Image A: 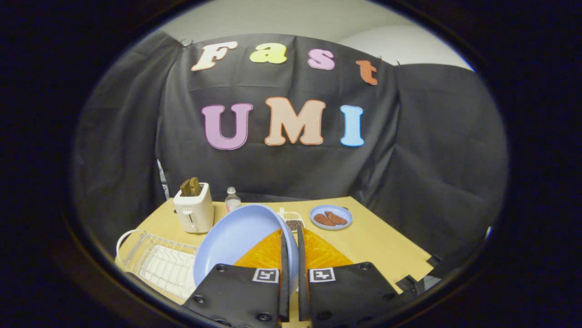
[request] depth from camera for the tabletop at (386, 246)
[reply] approximately 438 mm
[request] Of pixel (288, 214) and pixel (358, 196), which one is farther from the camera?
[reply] pixel (358, 196)
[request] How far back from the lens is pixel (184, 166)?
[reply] approximately 750 mm
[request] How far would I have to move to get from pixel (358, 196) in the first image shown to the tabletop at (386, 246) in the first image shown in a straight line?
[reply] approximately 577 mm
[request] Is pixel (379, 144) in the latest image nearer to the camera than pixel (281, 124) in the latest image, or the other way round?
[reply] pixel (281, 124) in the latest image
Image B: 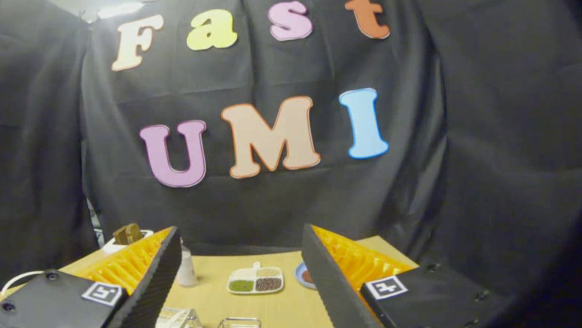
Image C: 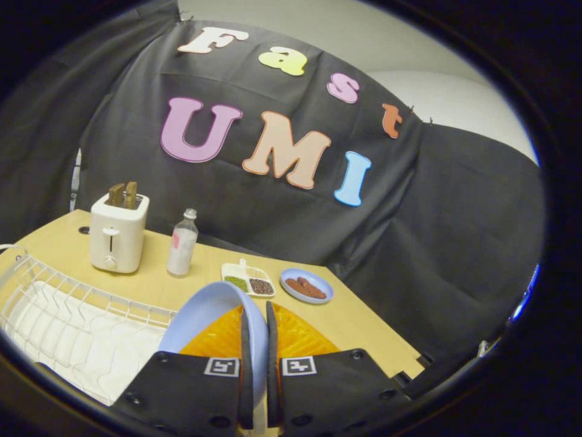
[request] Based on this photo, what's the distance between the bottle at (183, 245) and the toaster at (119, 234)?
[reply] approximately 162 mm
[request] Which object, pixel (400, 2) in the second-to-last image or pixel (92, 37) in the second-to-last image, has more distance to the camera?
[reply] pixel (400, 2) in the second-to-last image
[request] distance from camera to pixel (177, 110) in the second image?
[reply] approximately 933 mm
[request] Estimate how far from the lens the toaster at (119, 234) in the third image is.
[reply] approximately 309 mm
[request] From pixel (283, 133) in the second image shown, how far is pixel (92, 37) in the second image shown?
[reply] approximately 1186 mm
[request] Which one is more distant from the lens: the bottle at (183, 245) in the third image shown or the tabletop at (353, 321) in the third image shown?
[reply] the tabletop
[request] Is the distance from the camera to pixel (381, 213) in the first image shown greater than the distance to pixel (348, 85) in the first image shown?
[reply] yes
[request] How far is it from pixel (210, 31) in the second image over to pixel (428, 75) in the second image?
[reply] approximately 1070 mm
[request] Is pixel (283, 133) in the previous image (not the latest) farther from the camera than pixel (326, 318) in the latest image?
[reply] yes
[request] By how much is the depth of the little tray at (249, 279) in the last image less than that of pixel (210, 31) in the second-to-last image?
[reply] 395 mm
